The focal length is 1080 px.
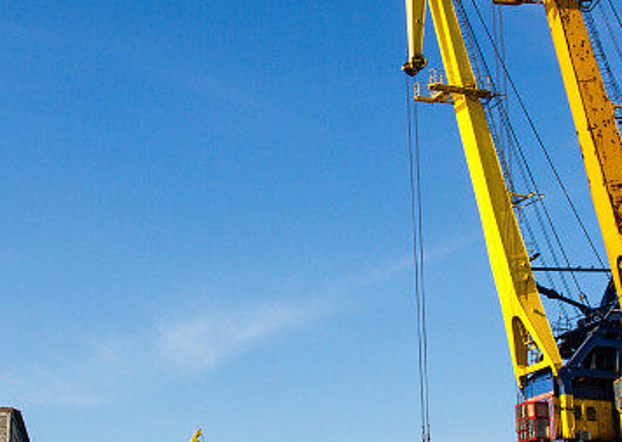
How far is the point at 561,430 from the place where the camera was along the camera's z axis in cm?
3484

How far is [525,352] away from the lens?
38384 mm

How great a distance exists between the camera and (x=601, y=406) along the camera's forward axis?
1393 inches

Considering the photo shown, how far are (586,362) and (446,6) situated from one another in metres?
15.2

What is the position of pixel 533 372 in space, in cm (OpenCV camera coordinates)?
(783, 534, 3732)

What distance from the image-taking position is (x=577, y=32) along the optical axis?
34842 millimetres

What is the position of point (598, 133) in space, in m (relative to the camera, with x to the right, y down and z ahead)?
(9.05, -2.75, 33.52)

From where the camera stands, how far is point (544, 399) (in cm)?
3582

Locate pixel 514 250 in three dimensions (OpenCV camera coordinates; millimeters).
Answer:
(7490, 1090, 39231)

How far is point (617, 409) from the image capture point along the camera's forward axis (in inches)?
1336

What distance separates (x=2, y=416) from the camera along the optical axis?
58978 millimetres

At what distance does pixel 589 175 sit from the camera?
111 ft

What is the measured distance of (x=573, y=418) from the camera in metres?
35.0
